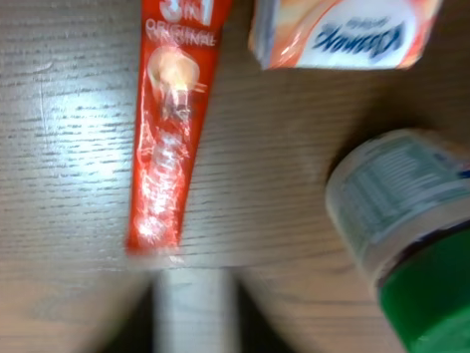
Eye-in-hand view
Prompt: how much further does the gripper need to advance to be level with the red packet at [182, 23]
I need it in m. Round it.
Response: Approx. 0.06m.

Prompt: Does the robot need to move its hand up or down, as its camera sees things, to point at the red packet?
Response: Up, in the camera frame.

